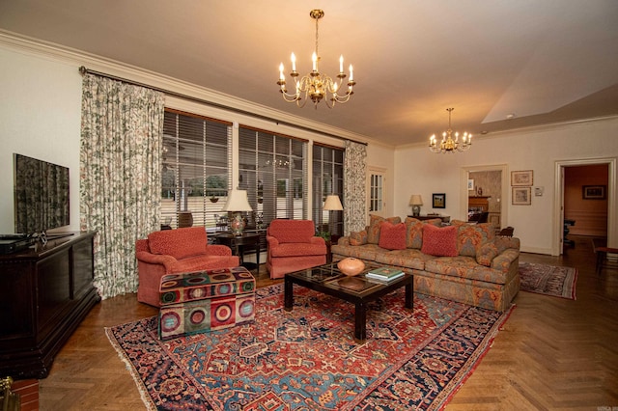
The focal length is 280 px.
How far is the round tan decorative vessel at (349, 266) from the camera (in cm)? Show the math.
Opposite edges: (337, 266), (365, 266)
Physical size ≈ 29.7 cm
Apparent size = 365 - 337 = 28 px
Distance = focal length * physical size / apparent size = 280 * 29.7 / 28 = 297.0 cm
